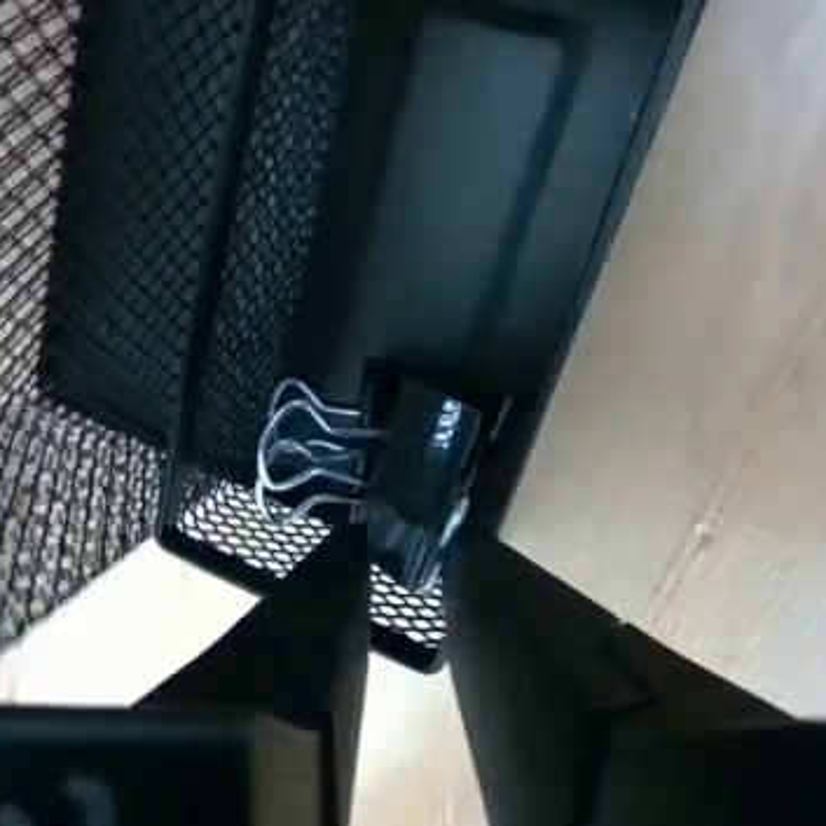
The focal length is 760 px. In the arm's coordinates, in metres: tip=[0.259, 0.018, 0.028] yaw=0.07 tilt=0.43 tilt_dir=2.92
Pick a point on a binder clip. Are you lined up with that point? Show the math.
Binder clip: pixel (370, 471)
Going straight down, the gripper lands at: (429, 515)
Offset right in the picture ~ -0.011 m
Offset up in the picture ~ 0.007 m
Picture right, in the arm's axes = (cos(yaw), sin(yaw)) = (cos(0.07), sin(0.07)) = (0.998, 0.070)
Picture up, in the arm's axes = (-sin(yaw), cos(yaw)) = (-0.070, 0.998)
Move = offset right * picture right + offset up * picture up = -0.011 * (0.998, 0.070) + 0.007 * (-0.070, 0.998) = (-0.011, 0.006) m
Target = tip + move = (0.259, 0.018) + (-0.011, 0.006) = (0.248, 0.024) m
Distance to move = sqrt((-0.011)**2 + 0.006**2) = 0.013 m
Lined up (within 0.02 m)? 0.013 < 0.02, so yes
